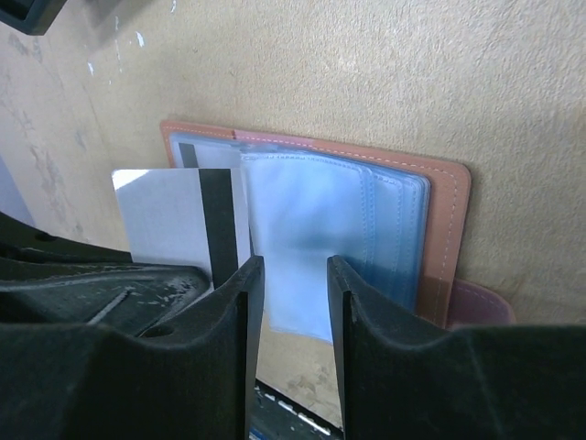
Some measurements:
**Question:** Which lies at a shorter distance from the camera: the surface at (12, 148) or the surface at (120, 23)?
**Answer:** The surface at (120, 23)

**Question:** For this image, determine the depth of the surface at (275, 81). Round it.
**Answer:** 14 cm

**Question:** As seen in the photo, which lies farther from the camera: the surface at (556, 234) or the surface at (223, 98)?
**Answer:** The surface at (223, 98)

**Question:** Now determine: the surface at (41, 307) or the surface at (507, 149), which is farther from the camera?
**Answer:** The surface at (41, 307)

**Question:** From the surface at (41, 307), how far is the surface at (507, 149)? Round it.
**Answer:** 19 cm

